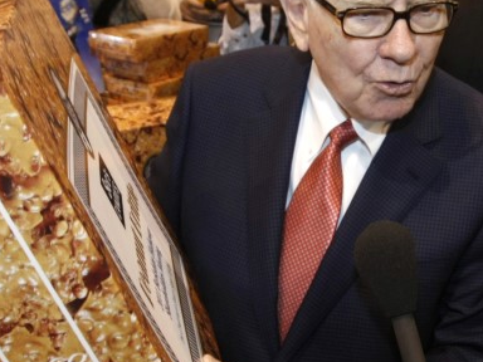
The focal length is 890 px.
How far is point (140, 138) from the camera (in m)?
1.886
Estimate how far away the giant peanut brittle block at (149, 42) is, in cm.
210.0
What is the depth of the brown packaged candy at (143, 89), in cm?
206.6
